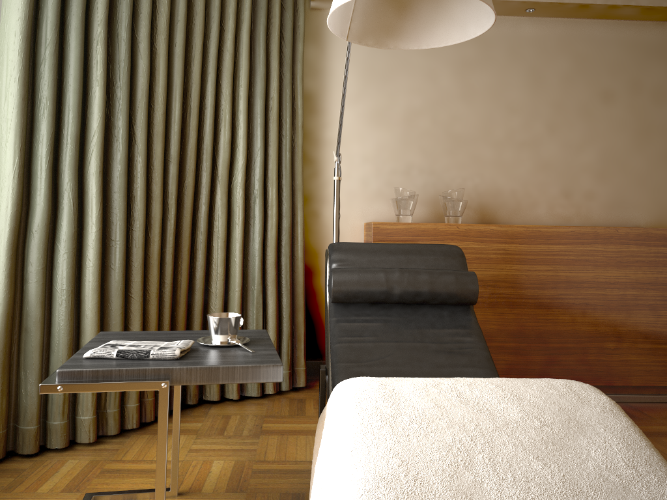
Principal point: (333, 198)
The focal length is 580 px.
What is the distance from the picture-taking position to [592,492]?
0.96m

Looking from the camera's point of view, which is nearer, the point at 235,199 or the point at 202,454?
the point at 202,454

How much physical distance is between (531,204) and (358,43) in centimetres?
207

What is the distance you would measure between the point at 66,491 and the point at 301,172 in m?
1.82

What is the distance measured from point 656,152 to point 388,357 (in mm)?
2460

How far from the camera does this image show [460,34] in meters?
1.70

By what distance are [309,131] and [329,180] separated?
1.02 feet

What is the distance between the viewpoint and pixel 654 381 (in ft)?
9.68

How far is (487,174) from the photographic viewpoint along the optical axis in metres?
3.42

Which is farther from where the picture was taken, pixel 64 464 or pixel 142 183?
pixel 142 183

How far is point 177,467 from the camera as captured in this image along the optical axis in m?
1.81

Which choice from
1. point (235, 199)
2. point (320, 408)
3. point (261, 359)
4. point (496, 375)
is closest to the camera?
point (261, 359)

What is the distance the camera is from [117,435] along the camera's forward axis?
2.33 metres

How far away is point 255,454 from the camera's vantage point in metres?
2.17

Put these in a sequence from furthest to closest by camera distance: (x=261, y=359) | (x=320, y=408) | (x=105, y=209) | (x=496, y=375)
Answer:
(x=105, y=209)
(x=320, y=408)
(x=496, y=375)
(x=261, y=359)

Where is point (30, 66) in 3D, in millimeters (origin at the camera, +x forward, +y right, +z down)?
(2187, -1150, -500)

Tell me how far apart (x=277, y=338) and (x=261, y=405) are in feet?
1.10

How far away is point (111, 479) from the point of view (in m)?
1.93

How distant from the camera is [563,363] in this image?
115 inches

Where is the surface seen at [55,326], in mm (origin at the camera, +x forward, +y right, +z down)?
(2167, -1047, 483)

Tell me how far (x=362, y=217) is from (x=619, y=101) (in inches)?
67.4

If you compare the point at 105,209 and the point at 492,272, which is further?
the point at 492,272

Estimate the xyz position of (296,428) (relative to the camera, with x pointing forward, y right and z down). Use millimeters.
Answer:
(2464, -160, 985)
